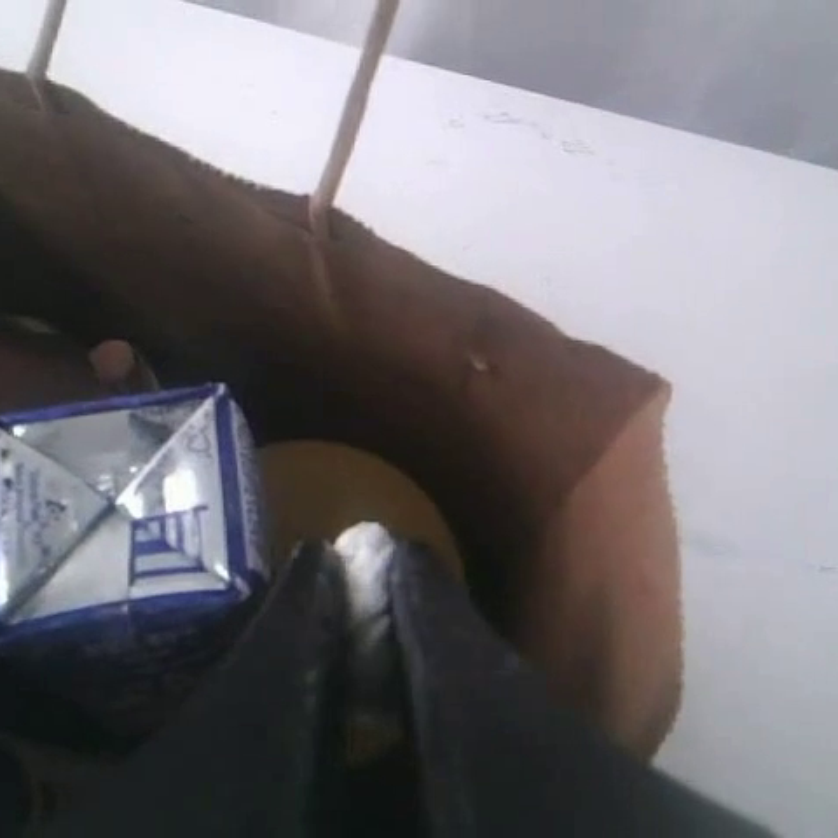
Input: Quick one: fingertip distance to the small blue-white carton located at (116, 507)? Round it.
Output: Close to 5 centimetres.
